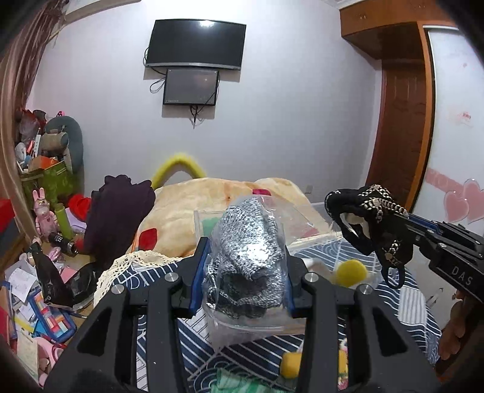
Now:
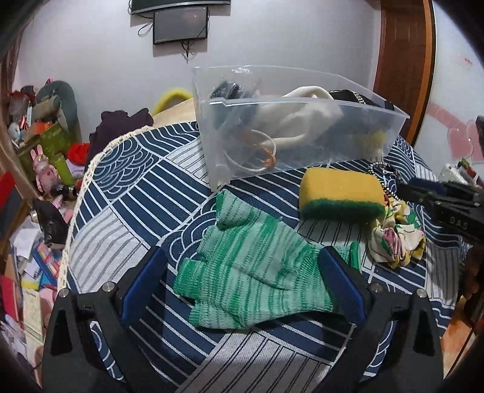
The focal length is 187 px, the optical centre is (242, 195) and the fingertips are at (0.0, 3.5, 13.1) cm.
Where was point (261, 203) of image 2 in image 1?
[252, 364]
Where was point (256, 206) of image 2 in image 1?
[247, 367]
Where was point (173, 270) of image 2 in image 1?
out of view
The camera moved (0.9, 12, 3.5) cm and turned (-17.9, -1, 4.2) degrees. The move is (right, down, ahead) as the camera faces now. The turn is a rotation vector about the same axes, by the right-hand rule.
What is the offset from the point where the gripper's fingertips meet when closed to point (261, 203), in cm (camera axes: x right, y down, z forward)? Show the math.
Match in image 1: (252, 364)
Lens distortion: too large to triangulate
Depth by eye ≈ 14.7 cm
Right of the camera = (x - centre x) × depth / focal length = (261 - 242) × 14.7 / 187 = 1.5 cm
Down from the camera = (y - centre y) × depth / focal length = (203 - 195) × 14.7 / 187 = 0.6 cm
Offset = (right, down, depth) - fingertips = (1.5, 0.6, 14.7) - (0.0, 3.5, 13.1) = (1.5, -2.9, 1.6) cm
If I closed now, would that point be between the fingertips? no
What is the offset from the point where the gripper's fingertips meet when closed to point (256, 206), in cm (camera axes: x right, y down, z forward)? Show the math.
Match in image 1: (247, 367)
Lens distortion: too large to triangulate
Depth by eye ≈ 14.5 cm
Right of the camera = (x - centre x) × depth / focal length = (256 - 242) × 14.5 / 187 = 1.1 cm
Down from the camera = (y - centre y) × depth / focal length = (206 - 195) × 14.5 / 187 = 0.9 cm
Offset = (right, down, depth) - fingertips = (1.1, 0.9, 14.5) - (0.0, 3.5, 13.1) = (1.1, -2.6, 1.4) cm
If I closed now, would that point be between the fingertips? no
